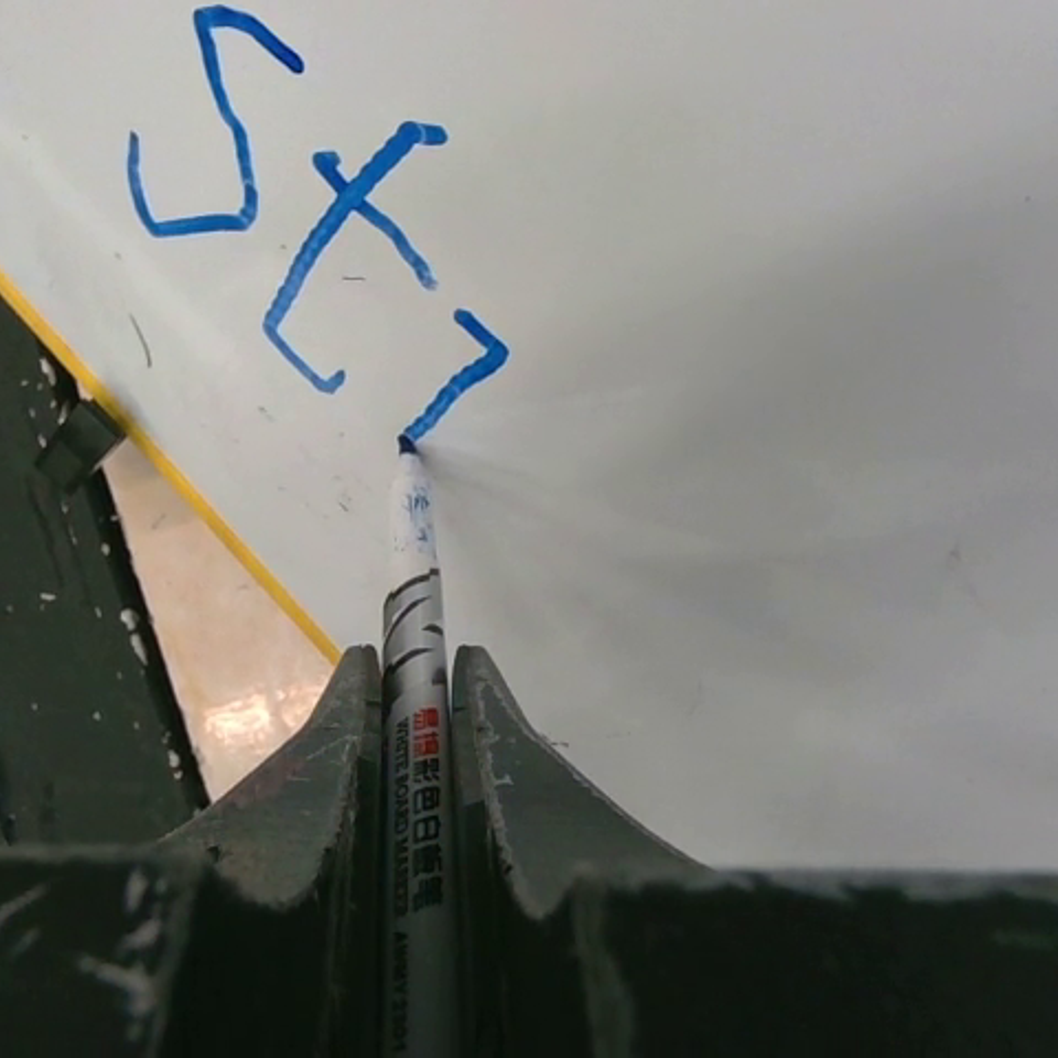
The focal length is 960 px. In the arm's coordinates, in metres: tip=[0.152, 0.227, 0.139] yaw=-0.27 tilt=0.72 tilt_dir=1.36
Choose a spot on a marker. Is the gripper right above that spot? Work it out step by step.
Marker: at (417, 761)
Going straight down, the gripper lands at: (449, 590)
Offset right in the image ≈ 0.001 m
Offset up in the image ≈ 0.002 m
Image right, in the arm's axes = (cos(yaw), sin(yaw)) = (cos(-0.27), sin(-0.27)) = (0.964, -0.267)
Image up, in the arm's axes = (-sin(yaw), cos(yaw)) = (0.267, 0.964)
Move = offset right × image right + offset up × image up = 0.001 × (0.964, -0.267) + 0.002 × (0.267, 0.964) = (0.001, 0.002) m
New position = tip + move = (0.152, 0.227) + (0.001, 0.002) = (0.153, 0.229) m
Distance to move = √(0.001² + 0.002²) = 0.002 m
Lined up (within 0.02 m)? 0.002 < 0.02, so yes
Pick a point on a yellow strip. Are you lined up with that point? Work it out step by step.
Yellow strip: at (67, 358)
Going straight down, the gripper lands at: (449, 590)
Offset right in the image ≈ -0.101 m
Offset up in the image ≈ 0.051 m
Image right, in the arm's axes = (cos(yaw), sin(yaw)) = (cos(-0.27), sin(-0.27)) = (0.964, -0.267)
Image up, in the arm's axes = (-sin(yaw), cos(yaw)) = (0.267, 0.964)
Move = offset right × image right + offset up × image up = -0.101 × (0.964, -0.267) + 0.051 × (0.267, 0.964) = (-0.084, 0.076) m
New position = tip + move = (0.152, 0.227) + (-0.084, 0.076) = (0.068, 0.303) m
Distance to move = √((-0.084)² + 0.076²) = 0.113 m
Lined up (within 0.02 m)? 0.113 ≥ 0.02, so no
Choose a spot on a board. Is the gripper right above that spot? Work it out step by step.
Board: at (871, 296)
Going straight down, the gripper lands at: (449, 590)
Offset right in the image ≈ 0.058 m
Offset up in the image ≈ 0.056 m
Image right, in the arm's axes = (cos(yaw), sin(yaw)) = (cos(-0.27), sin(-0.27)) = (0.964, -0.267)
Image up, in the arm's axes = (-sin(yaw), cos(yaw)) = (0.267, 0.964)
Move = offset right × image right + offset up × image up = 0.058 × (0.964, -0.267) + 0.056 × (0.267, 0.964) = (0.071, 0.038) m
New position = tip + move = (0.152, 0.227) + (0.071, 0.038) = (0.223, 0.265) m
Distance to move = √(0.071² + 0.038²) = 0.081 m
Lined up (within 0.02 m)? 0.081 ≥ 0.02, so no
